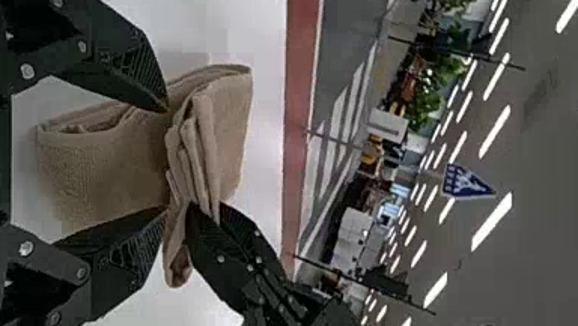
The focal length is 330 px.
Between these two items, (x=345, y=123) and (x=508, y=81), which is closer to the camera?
(x=345, y=123)

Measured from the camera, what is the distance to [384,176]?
30.036ft

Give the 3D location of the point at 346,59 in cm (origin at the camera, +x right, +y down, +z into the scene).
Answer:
(75.0, -134.9, 421.5)

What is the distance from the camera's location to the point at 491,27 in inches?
342.72

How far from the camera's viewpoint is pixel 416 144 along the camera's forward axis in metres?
10.435

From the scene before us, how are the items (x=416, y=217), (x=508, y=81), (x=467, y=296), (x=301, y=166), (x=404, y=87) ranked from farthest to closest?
(x=404, y=87), (x=416, y=217), (x=508, y=81), (x=467, y=296), (x=301, y=166)

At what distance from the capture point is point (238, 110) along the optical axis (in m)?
0.333

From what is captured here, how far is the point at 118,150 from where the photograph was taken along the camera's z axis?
244 millimetres

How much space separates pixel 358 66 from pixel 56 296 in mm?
5265

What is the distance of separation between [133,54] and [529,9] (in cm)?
918.3

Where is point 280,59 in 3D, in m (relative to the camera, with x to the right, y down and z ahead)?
(-0.014, -0.168, 0.525)

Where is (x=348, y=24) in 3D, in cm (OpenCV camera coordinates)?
(68.7, -160.4, 374.9)

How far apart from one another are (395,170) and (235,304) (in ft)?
30.824

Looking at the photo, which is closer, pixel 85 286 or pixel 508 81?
pixel 85 286

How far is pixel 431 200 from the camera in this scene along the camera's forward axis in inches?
294.42

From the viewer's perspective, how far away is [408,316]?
243.22 inches

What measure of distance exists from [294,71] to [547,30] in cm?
544.5

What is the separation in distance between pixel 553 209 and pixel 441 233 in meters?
2.889

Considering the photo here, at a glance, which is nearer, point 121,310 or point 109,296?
point 109,296

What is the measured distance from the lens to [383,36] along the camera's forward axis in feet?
19.609

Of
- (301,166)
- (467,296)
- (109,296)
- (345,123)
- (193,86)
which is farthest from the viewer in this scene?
(345,123)

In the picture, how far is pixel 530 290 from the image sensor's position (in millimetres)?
3432

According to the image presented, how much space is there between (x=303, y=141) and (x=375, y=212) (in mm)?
5918
